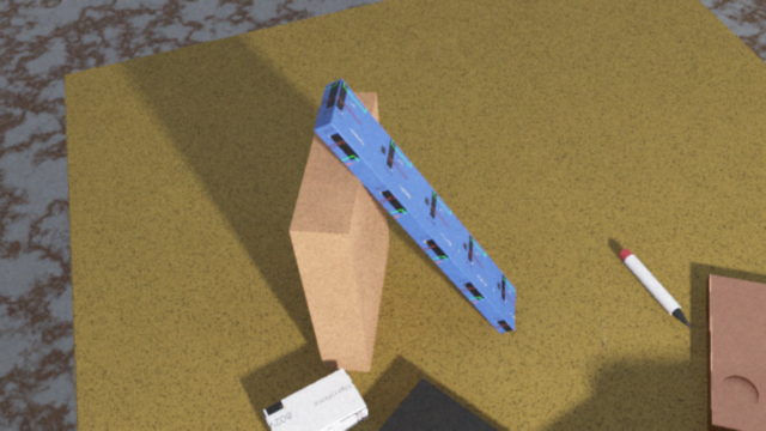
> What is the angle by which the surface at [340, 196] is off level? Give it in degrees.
0
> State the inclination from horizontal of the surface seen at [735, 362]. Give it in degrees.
0
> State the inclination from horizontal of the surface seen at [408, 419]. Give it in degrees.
0
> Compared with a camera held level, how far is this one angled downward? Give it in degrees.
50
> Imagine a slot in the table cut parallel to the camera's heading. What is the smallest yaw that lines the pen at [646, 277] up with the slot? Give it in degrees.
22
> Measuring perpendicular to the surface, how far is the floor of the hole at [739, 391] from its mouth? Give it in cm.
0.3
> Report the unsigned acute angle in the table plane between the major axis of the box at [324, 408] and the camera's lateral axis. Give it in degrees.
29
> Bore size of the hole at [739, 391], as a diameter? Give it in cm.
2.7
